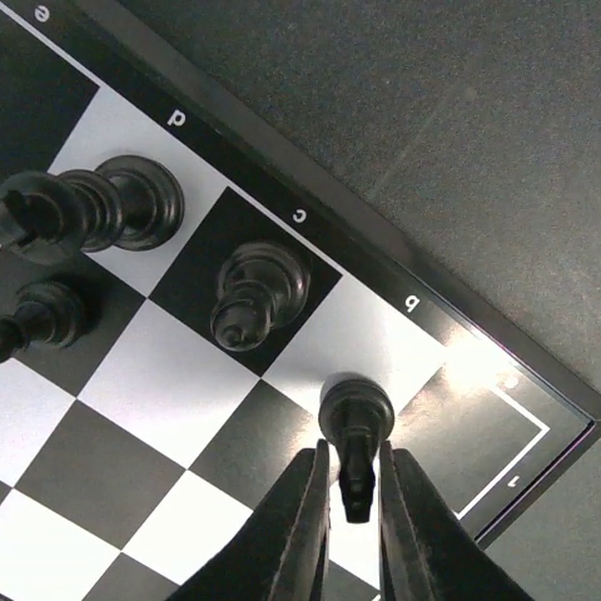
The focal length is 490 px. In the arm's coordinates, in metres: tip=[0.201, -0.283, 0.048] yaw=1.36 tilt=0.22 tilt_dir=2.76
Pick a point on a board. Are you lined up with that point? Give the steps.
Board: pixel (113, 457)
Going straight down, the gripper lands at: (355, 473)
Error right in the image ~ -0.059 m
Error up in the image ~ -0.011 m, ignoring height (the point only appears above the landing spot because of the viewpoint)
Image right, in the arm's axes = (cos(yaw), sin(yaw)) = (cos(1.36), sin(1.36)) = (0.209, 0.978)
Image up, in the arm's axes = (-sin(yaw), cos(yaw)) = (-0.978, 0.209)
Move = error right * image right + error up * image up = -0.059 * (0.209, 0.978) + (-0.011) * (-0.978, 0.209) = (-0.002, -0.060) m
Goal = tip + move = (0.201, -0.283) + (-0.002, -0.060) = (0.199, -0.343) m
Distance to move = sqrt((-0.002)**2 + (-0.060)**2) = 0.060 m
Lined up (within 0.02 m)? 0.060 >= 0.02, so no
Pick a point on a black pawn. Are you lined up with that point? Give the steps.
Black pawn: pixel (48, 319)
Going straight down, the gripper lands at: (355, 473)
Error right in the image ~ -0.063 m
Error up in the image ~ 0.027 m
Image right, in the arm's axes = (cos(yaw), sin(yaw)) = (cos(1.36), sin(1.36)) = (0.209, 0.978)
Image up, in the arm's axes = (-sin(yaw), cos(yaw)) = (-0.978, 0.209)
Move = error right * image right + error up * image up = -0.063 * (0.209, 0.978) + 0.027 * (-0.978, 0.209) = (-0.040, -0.056) m
Goal = tip + move = (0.201, -0.283) + (-0.040, -0.056) = (0.161, -0.339) m
Distance to move = sqrt((-0.040)**2 + (-0.056)**2) = 0.069 m
Lined up (within 0.02 m)? 0.069 >= 0.02, so no
